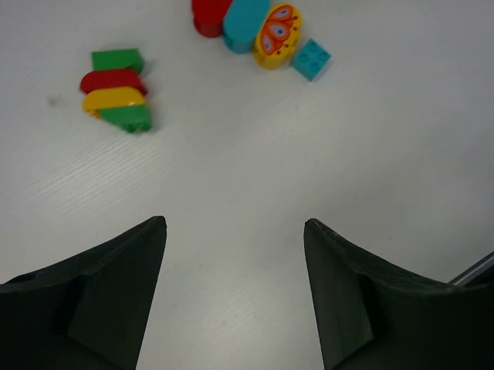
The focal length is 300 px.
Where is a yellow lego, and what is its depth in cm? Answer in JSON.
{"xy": [279, 36], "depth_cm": 31.8}
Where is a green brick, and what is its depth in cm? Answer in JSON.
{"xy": [124, 58], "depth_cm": 30.5}
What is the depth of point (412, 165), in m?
0.37
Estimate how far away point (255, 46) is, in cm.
32.6
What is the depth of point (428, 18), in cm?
36.6
